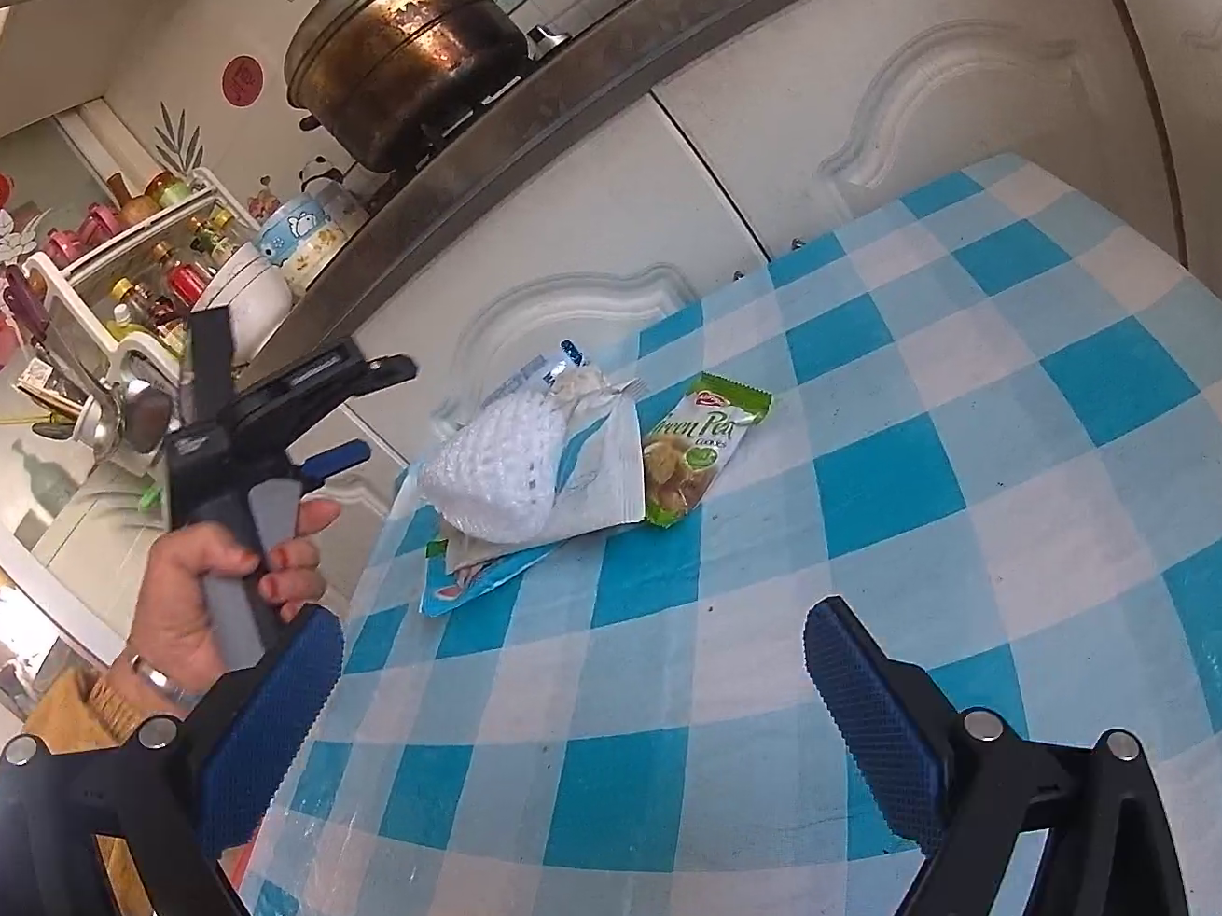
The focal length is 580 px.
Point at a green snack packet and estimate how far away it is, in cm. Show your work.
Location: (696, 437)
Endpoints: (646, 503), (738, 383)
Apparent span = sqrt((738 - 646)^2 + (503 - 383)^2) = 151 px
Physical span ≈ 7.6 cm
Distance = focal length * physical span / apparent span = 580 * 7.6 / 151 = 29.2 cm
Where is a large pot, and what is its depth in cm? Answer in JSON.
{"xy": [400, 46], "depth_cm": 45.9}
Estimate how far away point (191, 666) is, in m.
0.22
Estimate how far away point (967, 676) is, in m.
0.13
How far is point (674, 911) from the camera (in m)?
0.13
